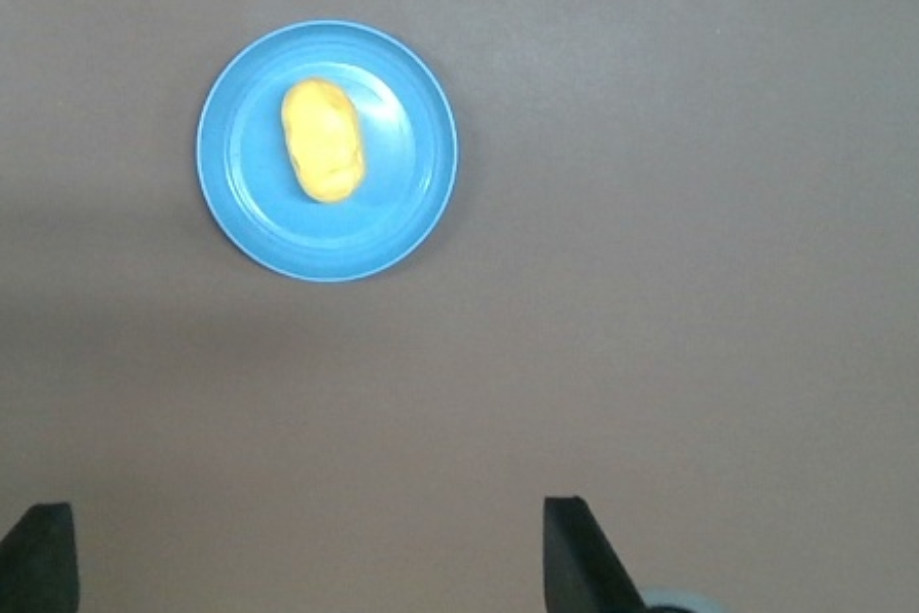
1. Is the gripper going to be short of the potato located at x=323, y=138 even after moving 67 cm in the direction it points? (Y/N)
N
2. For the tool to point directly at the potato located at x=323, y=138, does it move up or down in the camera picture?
up
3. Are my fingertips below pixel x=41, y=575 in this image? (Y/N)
N
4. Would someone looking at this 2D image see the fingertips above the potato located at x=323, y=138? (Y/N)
N
